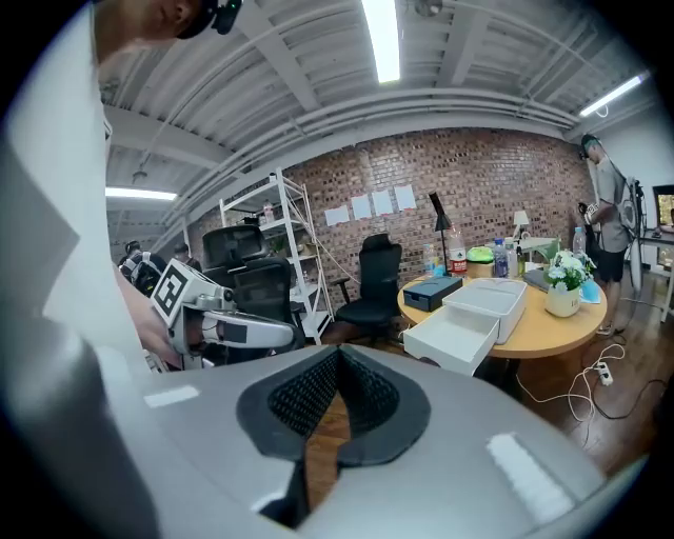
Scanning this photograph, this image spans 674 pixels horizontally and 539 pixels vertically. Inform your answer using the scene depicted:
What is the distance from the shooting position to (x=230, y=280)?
2.249 feet

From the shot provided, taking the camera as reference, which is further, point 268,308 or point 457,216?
point 457,216

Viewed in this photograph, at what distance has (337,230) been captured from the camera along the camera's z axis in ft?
6.79

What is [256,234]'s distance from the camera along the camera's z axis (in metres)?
0.76

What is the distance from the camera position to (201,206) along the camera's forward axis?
2.66 metres

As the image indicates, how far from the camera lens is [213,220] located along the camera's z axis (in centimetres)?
263.6

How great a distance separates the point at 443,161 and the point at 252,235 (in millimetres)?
2268

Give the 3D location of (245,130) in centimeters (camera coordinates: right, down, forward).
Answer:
(-131.1, -190.6, 163.5)

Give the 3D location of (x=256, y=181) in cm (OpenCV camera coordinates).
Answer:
(-135.0, -137.1, 224.8)

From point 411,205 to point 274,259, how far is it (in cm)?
172.5

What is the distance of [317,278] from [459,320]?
192.2 centimetres

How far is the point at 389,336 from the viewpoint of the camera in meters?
1.45

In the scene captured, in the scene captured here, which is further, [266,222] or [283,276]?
[266,222]

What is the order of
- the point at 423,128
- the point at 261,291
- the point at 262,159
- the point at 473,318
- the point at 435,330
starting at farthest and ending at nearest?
the point at 262,159
the point at 423,128
the point at 261,291
the point at 435,330
the point at 473,318

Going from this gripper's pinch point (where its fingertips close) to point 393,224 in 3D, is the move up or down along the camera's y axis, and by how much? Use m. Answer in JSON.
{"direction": "up", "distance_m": 0.562}

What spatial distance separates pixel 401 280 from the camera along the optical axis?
77.81 inches

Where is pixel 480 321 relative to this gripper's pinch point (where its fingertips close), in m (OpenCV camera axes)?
(0.369, 0.090, 0.211)

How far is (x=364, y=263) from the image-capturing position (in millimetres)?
1793

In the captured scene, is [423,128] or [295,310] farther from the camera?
[423,128]

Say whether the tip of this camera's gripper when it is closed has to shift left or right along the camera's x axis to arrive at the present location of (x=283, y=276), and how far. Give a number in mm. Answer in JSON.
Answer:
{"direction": "left", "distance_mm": 298}

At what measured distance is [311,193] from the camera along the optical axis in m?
2.06

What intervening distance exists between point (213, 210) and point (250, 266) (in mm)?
3024

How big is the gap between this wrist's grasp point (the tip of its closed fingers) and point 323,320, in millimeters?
2082

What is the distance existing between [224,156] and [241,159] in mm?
322

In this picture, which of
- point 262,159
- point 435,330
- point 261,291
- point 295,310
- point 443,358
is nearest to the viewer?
point 443,358

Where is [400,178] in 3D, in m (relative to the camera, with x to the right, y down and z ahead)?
(0.760, -1.086, 1.766)

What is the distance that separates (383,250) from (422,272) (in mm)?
689
